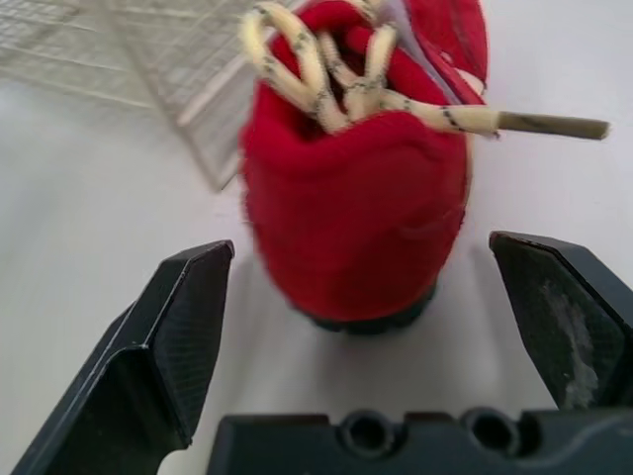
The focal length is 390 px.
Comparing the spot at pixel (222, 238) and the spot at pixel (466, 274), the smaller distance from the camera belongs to the spot at pixel (466, 274).
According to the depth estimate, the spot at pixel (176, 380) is 6.8 cm from the camera.
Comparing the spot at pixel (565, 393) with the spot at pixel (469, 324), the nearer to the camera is the spot at pixel (565, 393).
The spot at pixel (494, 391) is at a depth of 10.0 cm.
